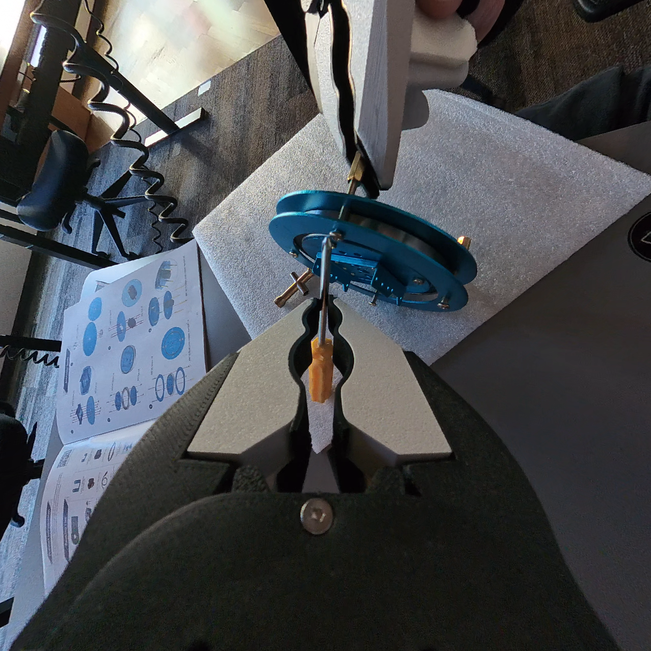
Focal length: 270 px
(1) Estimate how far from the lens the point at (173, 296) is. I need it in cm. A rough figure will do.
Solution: 35 cm
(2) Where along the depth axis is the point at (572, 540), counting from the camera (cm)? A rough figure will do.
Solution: 15 cm
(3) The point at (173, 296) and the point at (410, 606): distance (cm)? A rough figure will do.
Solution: 38 cm
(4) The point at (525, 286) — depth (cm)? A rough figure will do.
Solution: 18 cm
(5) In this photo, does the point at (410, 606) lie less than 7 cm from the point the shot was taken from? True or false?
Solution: true
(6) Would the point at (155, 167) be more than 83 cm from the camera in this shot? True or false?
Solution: true
